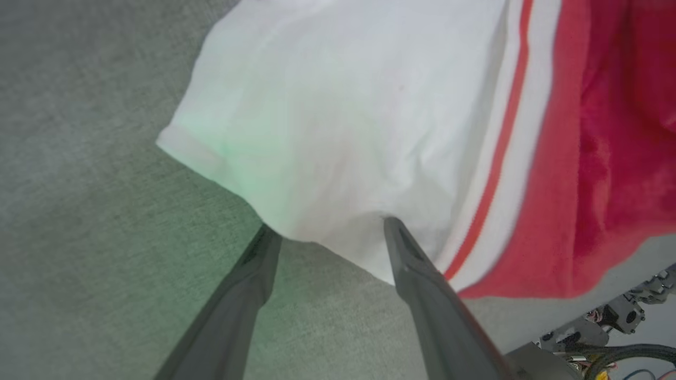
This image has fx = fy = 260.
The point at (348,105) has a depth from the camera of 92 millimetres.
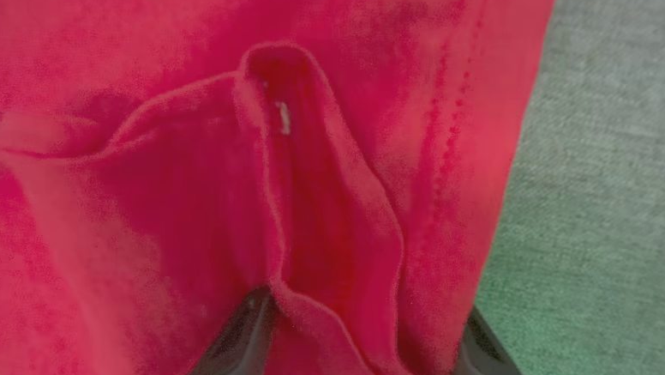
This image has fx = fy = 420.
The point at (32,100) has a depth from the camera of 99 millimetres.
